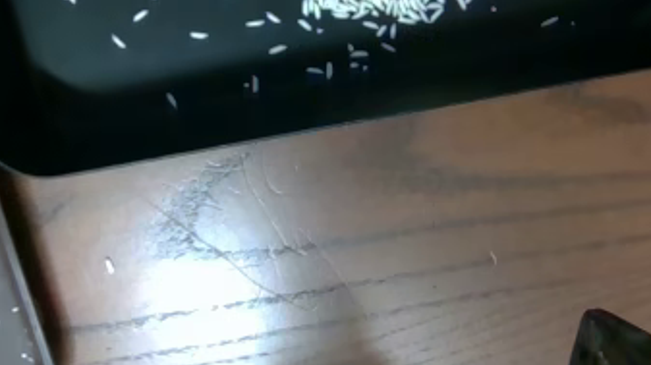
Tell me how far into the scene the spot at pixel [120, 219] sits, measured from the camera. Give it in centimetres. approx. 26.7cm
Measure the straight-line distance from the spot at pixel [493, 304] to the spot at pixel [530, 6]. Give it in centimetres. approx. 12.9cm
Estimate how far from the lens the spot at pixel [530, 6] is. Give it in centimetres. approx. 24.8cm
